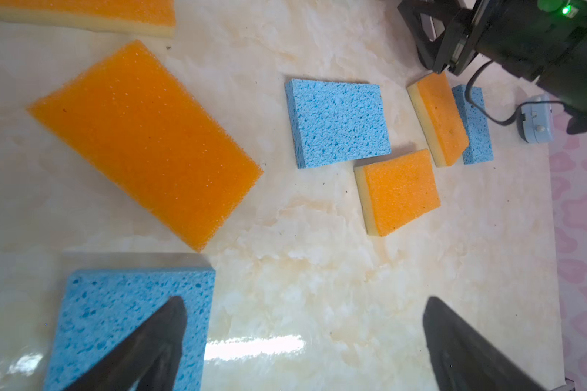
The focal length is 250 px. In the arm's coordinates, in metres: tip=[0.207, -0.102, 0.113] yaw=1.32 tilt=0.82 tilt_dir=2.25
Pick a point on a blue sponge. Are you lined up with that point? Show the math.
Blue sponge: pixel (129, 316)
Where the gripper would land if lowered straight down: (220, 265)
Offset right in the image: about -0.053 m
Offset up in the image: about -0.018 m
Image right, in the arm's axes = (cos(yaw), sin(yaw)) = (cos(1.32), sin(1.32)) = (0.248, 0.969)
Image up, in the arm's axes = (-sin(yaw), cos(yaw)) = (-0.969, 0.248)
Move = offset right * image right + offset up * image up = -0.053 * (0.248, 0.969) + (-0.018) * (-0.969, 0.248) = (0.004, -0.056) m
New position = tip + move = (0.207, -0.102) + (0.004, -0.056) = (0.211, -0.158) m
Distance to move = sqrt(0.004^2 + (-0.056)^2) = 0.056 m
Lined up (within 0.02 m)? 0.056 >= 0.02, so no
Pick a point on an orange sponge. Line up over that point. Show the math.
Orange sponge: pixel (440, 120)
Where the gripper would land if lowered straight down: (220, 265)
Offset right in the image: about 0.277 m
Offset up in the image: about 0.148 m
Image right, in the arm's axes = (cos(yaw), sin(yaw)) = (cos(1.32), sin(1.32)) = (0.248, 0.969)
Image up, in the arm's axes = (-sin(yaw), cos(yaw)) = (-0.969, 0.248)
Move = offset right * image right + offset up * image up = 0.277 * (0.248, 0.969) + 0.148 * (-0.969, 0.248) = (-0.075, 0.305) m
New position = tip + move = (0.207, -0.102) + (-0.075, 0.305) = (0.132, 0.203) m
Distance to move = sqrt((-0.075)^2 + 0.305^2) = 0.314 m
Lined up to begin with (within 0.02 m)? 0.314 >= 0.02, so no
